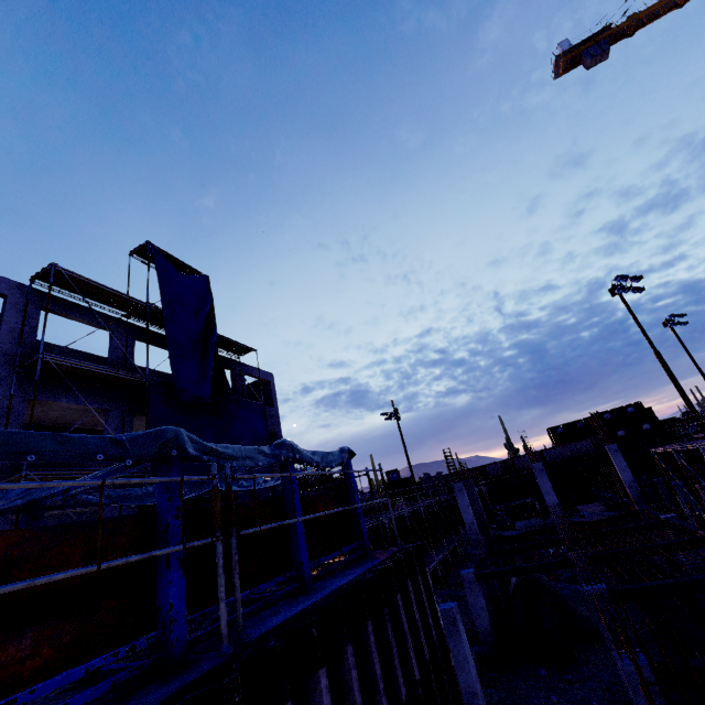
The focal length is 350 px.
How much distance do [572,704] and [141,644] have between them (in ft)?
75.5

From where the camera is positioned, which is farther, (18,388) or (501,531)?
(501,531)

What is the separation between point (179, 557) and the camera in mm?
2934

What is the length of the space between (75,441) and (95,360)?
21175 millimetres

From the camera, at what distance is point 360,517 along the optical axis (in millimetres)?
6012

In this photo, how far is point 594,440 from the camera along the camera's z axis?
4681 centimetres

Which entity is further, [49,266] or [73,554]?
[49,266]

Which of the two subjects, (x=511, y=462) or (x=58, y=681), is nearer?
(x=58, y=681)

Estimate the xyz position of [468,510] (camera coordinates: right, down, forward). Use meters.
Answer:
(7.36, 10.01, 22.33)

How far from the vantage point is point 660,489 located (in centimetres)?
3362

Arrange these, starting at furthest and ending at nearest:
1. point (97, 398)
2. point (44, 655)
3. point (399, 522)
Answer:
point (399, 522)
point (97, 398)
point (44, 655)

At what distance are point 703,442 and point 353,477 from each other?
21.2m

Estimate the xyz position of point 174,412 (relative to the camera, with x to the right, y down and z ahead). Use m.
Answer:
(-8.17, 2.76, 16.19)

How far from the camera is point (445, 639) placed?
554 cm

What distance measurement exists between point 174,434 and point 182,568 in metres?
1.12

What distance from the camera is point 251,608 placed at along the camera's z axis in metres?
3.44

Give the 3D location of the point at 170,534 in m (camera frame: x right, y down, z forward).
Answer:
(-1.52, 1.52, 2.94)

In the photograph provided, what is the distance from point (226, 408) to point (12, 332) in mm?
9257

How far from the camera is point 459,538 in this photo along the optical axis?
111 ft

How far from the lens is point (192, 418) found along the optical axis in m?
17.0

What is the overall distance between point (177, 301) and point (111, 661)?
1864 centimetres

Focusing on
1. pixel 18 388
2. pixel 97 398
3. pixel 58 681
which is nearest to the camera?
pixel 58 681

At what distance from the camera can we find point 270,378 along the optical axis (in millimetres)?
27438
